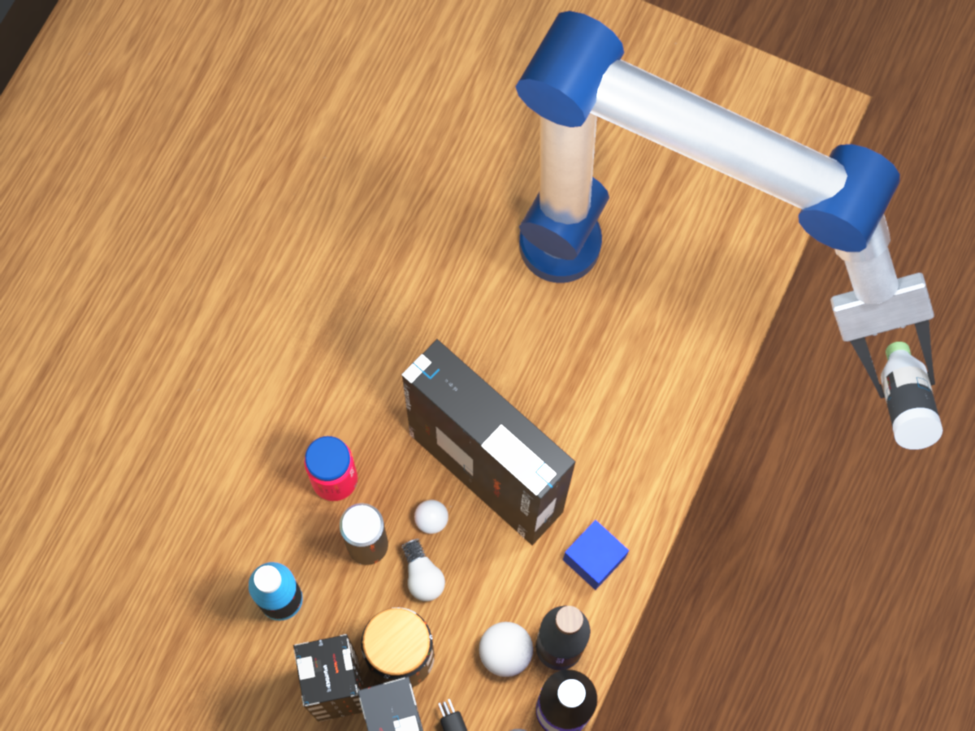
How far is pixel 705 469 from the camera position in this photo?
2219 millimetres

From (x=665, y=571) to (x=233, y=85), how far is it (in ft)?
3.660

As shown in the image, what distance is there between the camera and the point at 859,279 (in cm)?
199.1

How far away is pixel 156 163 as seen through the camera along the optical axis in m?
2.336

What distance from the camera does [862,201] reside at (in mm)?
1891

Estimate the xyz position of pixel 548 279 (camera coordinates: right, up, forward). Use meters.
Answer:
(0.082, 0.114, 2.281)

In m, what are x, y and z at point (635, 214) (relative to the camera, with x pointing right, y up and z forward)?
(0.201, 0.206, 2.321)

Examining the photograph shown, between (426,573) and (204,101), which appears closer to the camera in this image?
(426,573)

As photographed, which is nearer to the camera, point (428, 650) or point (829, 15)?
point (428, 650)

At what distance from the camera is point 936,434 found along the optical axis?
82.46 inches

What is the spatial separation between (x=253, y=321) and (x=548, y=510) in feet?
1.632

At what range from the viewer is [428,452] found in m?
2.220

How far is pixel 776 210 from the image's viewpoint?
2.324 meters

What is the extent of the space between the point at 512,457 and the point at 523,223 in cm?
36.9

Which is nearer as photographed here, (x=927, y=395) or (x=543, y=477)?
(x=543, y=477)

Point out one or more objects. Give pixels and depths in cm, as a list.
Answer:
- jar (398, 646): 201.0 cm
- box (486, 442): 193.8 cm

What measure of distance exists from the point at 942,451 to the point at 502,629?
1.170m

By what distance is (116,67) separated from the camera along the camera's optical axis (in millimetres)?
2377
